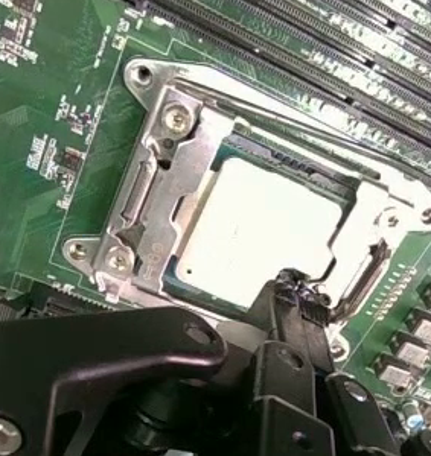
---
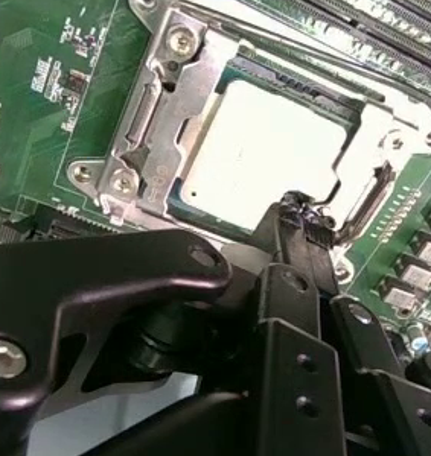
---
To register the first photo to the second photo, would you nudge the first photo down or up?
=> up
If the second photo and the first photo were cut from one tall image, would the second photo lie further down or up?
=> down
